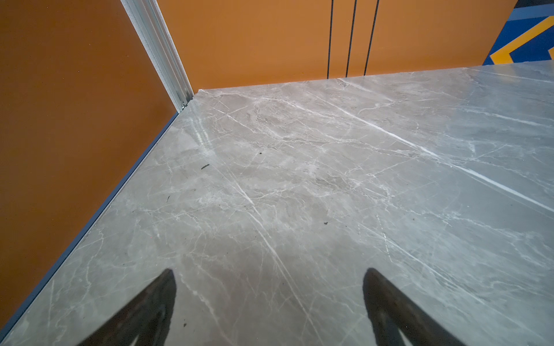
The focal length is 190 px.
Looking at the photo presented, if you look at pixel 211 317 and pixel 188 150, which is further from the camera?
pixel 188 150

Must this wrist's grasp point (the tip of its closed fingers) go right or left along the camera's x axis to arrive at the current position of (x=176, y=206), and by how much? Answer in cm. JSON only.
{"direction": "left", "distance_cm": 11.0}

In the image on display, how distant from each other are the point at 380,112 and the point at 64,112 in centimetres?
43.7

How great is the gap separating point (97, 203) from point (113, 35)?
0.256m

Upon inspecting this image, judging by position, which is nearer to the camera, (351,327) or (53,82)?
(351,327)

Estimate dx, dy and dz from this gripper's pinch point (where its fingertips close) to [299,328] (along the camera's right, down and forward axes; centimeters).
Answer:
(2.2, 5.6, 4.5)

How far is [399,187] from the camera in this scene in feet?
0.664

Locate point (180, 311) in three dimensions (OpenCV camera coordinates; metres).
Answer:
(-0.073, 0.108, 0.157)

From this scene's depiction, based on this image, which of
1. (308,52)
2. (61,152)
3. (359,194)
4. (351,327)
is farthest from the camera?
(308,52)

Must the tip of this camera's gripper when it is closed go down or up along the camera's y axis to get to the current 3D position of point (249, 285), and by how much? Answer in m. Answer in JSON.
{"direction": "down", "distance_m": 0.040}

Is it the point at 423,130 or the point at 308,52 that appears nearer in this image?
the point at 423,130

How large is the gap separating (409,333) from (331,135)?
0.234 m

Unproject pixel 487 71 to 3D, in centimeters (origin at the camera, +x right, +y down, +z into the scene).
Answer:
(36.0, -15.1, 32.1)

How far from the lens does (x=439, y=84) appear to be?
0.316m

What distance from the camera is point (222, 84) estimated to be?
46.0cm

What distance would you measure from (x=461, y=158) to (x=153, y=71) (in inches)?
20.64

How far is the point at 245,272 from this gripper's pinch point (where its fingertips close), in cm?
8.5

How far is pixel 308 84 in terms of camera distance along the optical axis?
384 mm

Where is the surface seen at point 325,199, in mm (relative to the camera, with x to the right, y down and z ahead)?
(59, 30, 206)

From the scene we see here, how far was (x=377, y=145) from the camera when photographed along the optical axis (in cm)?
24.7

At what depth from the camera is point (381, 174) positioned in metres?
0.216

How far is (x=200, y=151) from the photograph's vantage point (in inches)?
11.57

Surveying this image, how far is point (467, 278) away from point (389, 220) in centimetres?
6.0

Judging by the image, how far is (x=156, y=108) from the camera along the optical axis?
411 mm

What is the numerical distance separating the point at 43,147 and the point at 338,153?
36.1 cm

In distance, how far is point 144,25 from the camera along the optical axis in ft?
1.206

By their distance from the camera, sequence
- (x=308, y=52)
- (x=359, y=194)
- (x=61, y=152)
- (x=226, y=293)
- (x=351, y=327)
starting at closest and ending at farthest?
(x=351, y=327)
(x=226, y=293)
(x=359, y=194)
(x=61, y=152)
(x=308, y=52)
